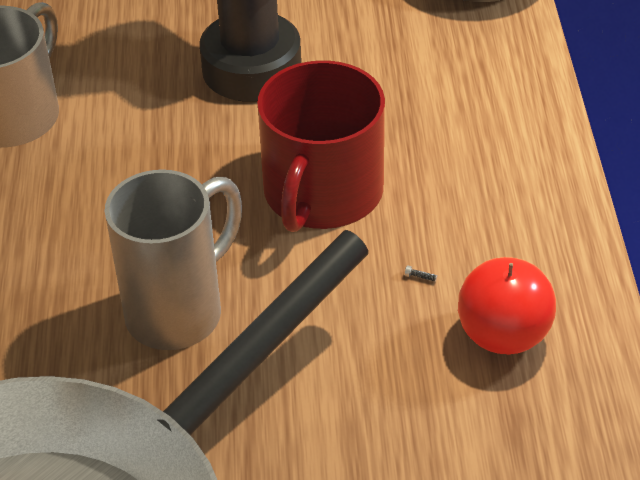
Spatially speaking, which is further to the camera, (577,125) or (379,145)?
(577,125)

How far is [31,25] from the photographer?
1084 mm

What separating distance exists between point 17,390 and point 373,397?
8.74 inches

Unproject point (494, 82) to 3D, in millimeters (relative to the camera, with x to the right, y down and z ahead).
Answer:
(137, -123, 1129)

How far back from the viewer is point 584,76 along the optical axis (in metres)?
2.06

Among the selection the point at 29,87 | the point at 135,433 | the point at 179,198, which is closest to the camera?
the point at 135,433

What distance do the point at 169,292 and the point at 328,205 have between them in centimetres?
15.2

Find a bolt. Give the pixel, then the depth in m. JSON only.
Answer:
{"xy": [419, 274], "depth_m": 0.983}

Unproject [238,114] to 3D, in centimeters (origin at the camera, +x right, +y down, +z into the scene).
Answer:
(-6.3, -9.7, 111.0)

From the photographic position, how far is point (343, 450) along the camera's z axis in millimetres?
890

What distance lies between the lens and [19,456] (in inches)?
34.95

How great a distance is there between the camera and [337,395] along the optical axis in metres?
0.92

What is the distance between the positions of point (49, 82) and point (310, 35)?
0.725 ft

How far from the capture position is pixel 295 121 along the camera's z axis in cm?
105.5

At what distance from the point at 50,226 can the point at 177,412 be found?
0.23 metres

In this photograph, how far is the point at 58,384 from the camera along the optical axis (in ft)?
2.88

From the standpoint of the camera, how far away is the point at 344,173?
987 millimetres

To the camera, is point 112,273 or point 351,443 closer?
point 351,443
